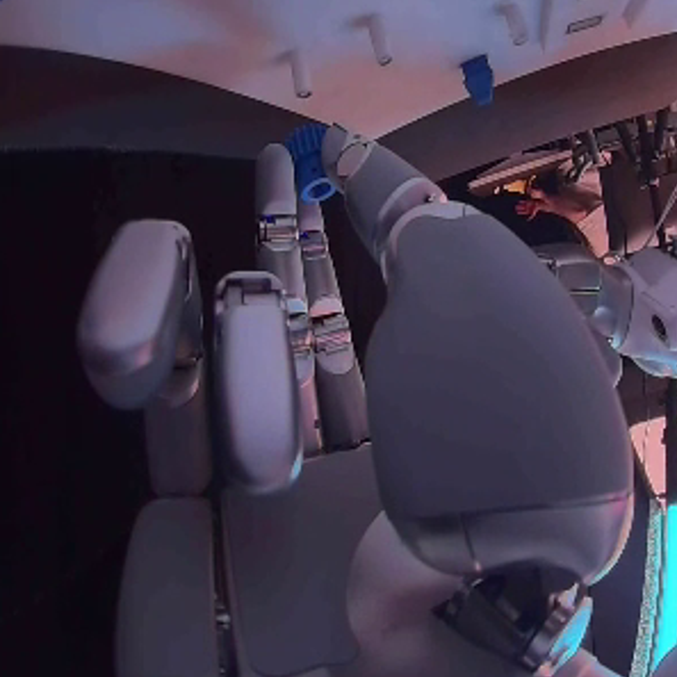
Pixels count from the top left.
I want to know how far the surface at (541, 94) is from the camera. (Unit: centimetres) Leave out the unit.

22.4

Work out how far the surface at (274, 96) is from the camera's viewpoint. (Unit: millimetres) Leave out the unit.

154

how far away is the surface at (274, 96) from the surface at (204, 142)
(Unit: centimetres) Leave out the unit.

6.9

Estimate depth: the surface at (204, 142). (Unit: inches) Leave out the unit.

7.4

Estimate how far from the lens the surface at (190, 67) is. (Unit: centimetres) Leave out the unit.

10.7

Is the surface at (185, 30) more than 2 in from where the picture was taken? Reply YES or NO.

YES.

